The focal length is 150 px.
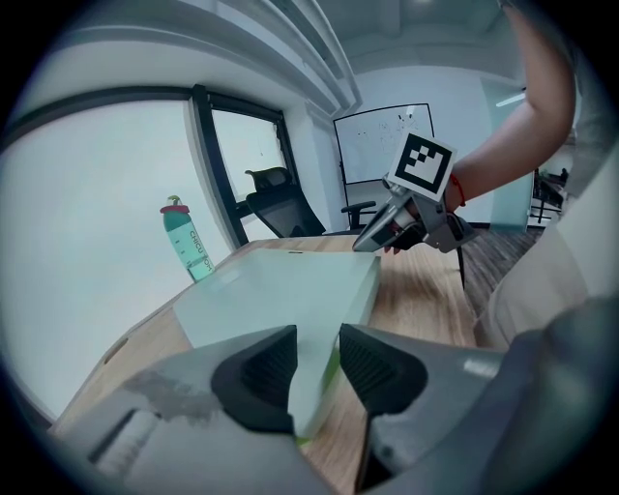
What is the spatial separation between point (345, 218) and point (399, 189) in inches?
82.00

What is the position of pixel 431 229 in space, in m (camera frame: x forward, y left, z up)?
(0.147, -0.143, 0.024)

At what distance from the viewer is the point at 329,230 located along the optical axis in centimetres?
164.1

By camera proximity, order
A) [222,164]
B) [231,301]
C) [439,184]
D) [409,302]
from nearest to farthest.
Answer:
[439,184], [231,301], [409,302], [222,164]

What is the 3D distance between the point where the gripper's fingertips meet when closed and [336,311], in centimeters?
2.9

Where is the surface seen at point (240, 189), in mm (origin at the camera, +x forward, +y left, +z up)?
(931, 516, 425)

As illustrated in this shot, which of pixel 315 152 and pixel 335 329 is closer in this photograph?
pixel 335 329

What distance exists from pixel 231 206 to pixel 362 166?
64.58 inches

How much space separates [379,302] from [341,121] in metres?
2.163

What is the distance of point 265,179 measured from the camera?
81.8 centimetres

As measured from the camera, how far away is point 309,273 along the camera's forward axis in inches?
7.75

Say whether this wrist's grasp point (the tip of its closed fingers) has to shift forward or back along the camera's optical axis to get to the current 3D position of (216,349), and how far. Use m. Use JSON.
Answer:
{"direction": "back", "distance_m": 0.049}

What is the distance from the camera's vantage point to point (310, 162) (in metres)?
1.350

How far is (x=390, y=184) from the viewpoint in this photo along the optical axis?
0.179m

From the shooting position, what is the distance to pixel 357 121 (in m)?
1.425

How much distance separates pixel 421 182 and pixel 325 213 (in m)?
1.466

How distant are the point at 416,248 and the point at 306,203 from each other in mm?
876

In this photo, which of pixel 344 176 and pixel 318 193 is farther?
pixel 344 176

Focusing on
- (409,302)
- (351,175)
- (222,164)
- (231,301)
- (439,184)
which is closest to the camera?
(439,184)

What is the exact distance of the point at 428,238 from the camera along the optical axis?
0.548ft

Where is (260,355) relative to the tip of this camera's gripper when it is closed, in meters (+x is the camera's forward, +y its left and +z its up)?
(-0.046, 0.035, -0.002)

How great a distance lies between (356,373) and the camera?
0.260 ft

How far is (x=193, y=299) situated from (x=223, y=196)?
78.8 cm

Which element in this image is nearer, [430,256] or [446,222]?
[446,222]

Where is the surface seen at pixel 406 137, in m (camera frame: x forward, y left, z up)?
(0.116, -0.099, 0.119)

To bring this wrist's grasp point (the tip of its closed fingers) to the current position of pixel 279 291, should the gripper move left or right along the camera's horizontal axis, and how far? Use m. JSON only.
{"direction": "left", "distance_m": 0.049}

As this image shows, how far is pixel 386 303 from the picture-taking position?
0.679 ft
